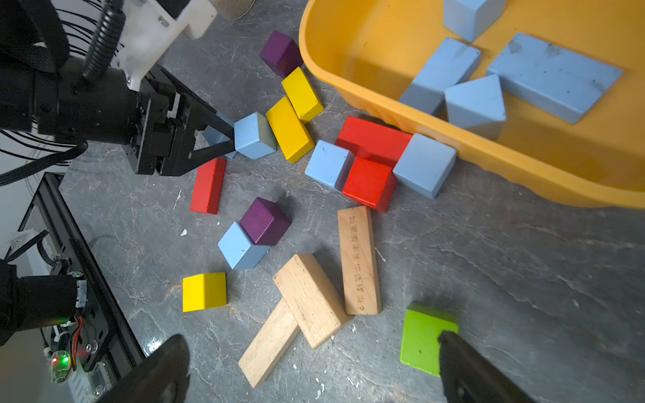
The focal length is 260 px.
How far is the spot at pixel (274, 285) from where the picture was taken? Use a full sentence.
Relative to the camera, the spot at pixel (274, 285) sits at a depth of 242 mm.
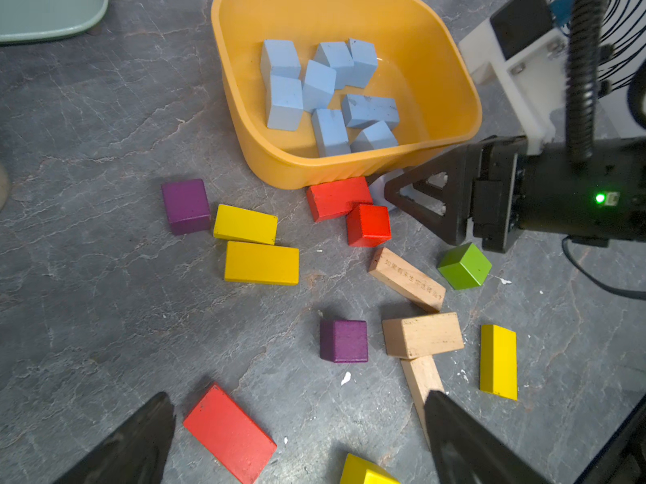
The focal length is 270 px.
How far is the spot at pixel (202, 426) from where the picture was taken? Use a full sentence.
Relative to the camera, the spot at pixel (202, 426) sits at a depth of 170 mm.
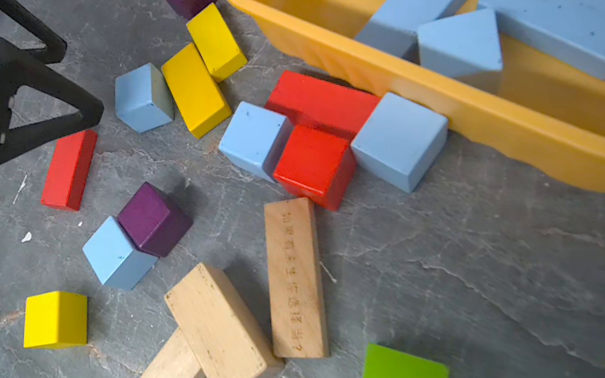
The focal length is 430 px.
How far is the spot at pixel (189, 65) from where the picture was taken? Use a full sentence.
Relative to the camera, the spot at pixel (189, 65) sits at a depth of 286 mm.
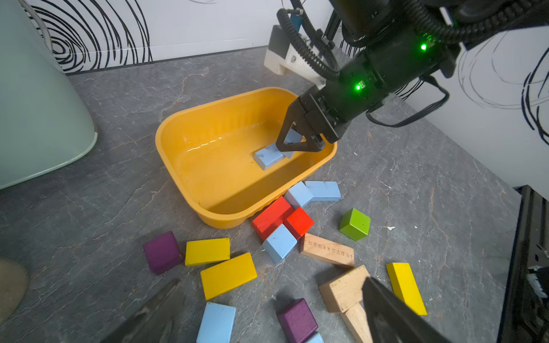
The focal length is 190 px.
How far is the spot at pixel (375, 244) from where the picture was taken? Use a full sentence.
Relative to the camera, the spot at pixel (375, 244) sits at a depth of 304 mm.
